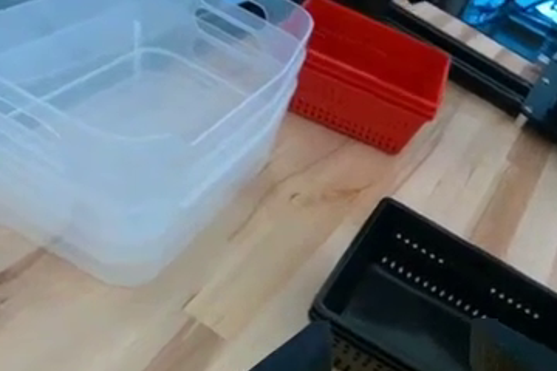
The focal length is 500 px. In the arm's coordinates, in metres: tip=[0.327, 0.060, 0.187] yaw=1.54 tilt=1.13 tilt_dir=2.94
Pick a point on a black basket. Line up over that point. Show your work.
Black basket: pixel (451, 320)
Spot straight below the gripper: below the image
Offset right in the image ≈ 0.128 m
Offset up in the image ≈ 0.159 m
Image right, in the arm's axes = (cos(yaw), sin(yaw)) = (cos(1.54), sin(1.54)) = (0.031, 1.000)
Image up, in the arm's axes = (-sin(yaw), cos(yaw)) = (-1.000, 0.031)
Move = offset right × image right + offset up × image up = 0.128 × (0.031, 1.000) + 0.159 × (-1.000, 0.031) = (-0.155, 0.133) m
New position = tip + move = (0.327, 0.060) + (-0.155, 0.133) = (0.172, 0.193) m
Length of the move = √((-0.155)² + 0.133²) = 0.204 m
Already lined up (within 0.02 m)? 0.204 ≥ 0.02, so no
